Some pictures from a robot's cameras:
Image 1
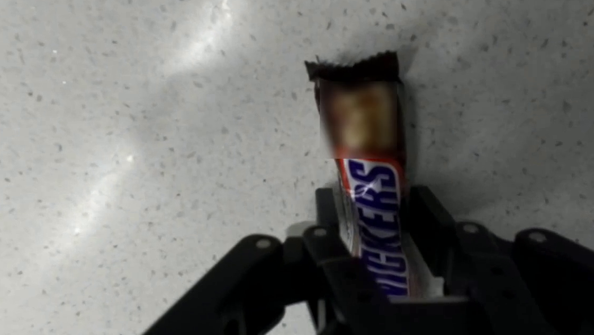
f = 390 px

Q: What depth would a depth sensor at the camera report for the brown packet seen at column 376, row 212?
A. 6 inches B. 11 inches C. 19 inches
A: A
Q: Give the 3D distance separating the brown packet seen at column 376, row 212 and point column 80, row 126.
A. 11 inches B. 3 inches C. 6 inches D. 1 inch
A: C
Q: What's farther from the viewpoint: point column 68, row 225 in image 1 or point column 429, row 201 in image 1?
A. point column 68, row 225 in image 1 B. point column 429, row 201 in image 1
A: A
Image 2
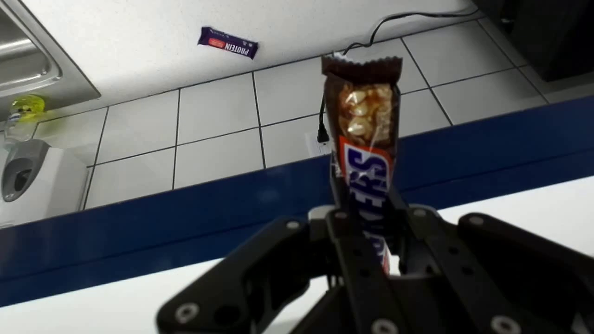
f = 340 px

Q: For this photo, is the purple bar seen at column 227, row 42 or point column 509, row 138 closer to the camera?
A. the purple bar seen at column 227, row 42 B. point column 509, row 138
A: B
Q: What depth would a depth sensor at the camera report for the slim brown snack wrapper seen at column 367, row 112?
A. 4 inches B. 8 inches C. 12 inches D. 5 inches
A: D
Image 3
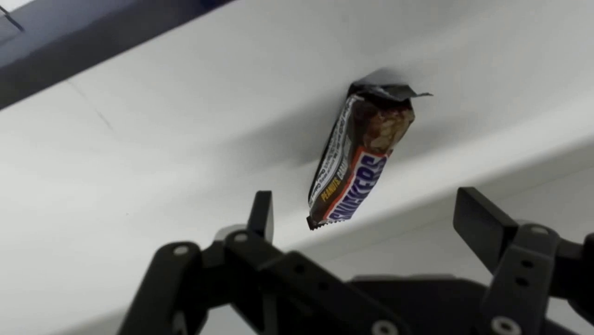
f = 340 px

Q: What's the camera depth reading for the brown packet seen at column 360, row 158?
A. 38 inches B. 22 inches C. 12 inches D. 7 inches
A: D
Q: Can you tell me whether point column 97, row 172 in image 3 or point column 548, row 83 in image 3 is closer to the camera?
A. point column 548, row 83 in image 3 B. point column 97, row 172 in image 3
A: B
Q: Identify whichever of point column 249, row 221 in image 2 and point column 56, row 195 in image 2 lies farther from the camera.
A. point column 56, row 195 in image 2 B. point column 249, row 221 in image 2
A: A
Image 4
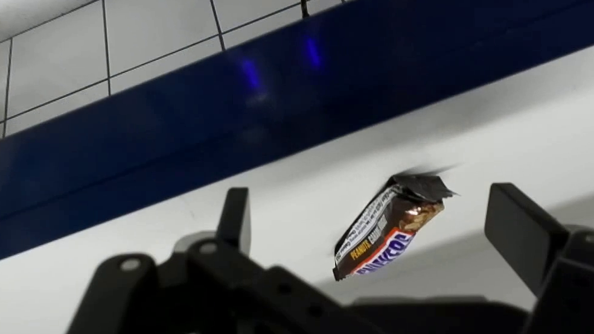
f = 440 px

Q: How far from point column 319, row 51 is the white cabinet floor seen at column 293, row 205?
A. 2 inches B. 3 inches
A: B
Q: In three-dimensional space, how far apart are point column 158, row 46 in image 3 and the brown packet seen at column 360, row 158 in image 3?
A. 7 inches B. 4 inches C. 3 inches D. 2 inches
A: B
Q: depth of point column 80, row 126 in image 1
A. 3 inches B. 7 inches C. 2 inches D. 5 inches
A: B
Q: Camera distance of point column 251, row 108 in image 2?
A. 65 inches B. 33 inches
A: B
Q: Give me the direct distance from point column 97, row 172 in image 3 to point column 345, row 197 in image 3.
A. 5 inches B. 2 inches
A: A
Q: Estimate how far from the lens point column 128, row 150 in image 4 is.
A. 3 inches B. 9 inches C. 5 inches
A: B
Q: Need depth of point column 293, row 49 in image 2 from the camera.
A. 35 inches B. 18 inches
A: A
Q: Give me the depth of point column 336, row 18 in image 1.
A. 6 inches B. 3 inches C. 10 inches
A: A
